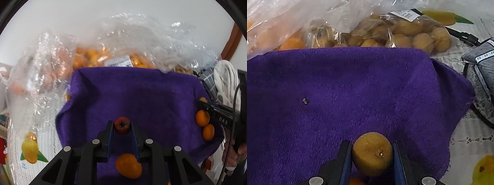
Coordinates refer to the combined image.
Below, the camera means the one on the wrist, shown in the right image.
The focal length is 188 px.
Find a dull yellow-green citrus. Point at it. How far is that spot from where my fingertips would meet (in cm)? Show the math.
Where the fingertips would meet: at (373, 150), depth ≈ 12.9 cm
Dull yellow-green citrus: at (372, 153), depth ≈ 10.7 cm
Forward = object depth - fingertip depth = 10.7 - 12.9 = -2.2 cm
Right of the fingertips ≈ -0.1 cm
Down from the fingertips ≈ -0.4 cm
Straight-line distance = √(forward² + right² + down²) = √((-2.2)² + (-0.1)² + (-0.4)²) = 2.2 cm
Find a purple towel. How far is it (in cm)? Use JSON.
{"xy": [308, 105], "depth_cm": 16.9}
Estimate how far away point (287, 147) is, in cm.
14.8
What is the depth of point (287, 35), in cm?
17.4
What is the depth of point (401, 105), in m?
0.148
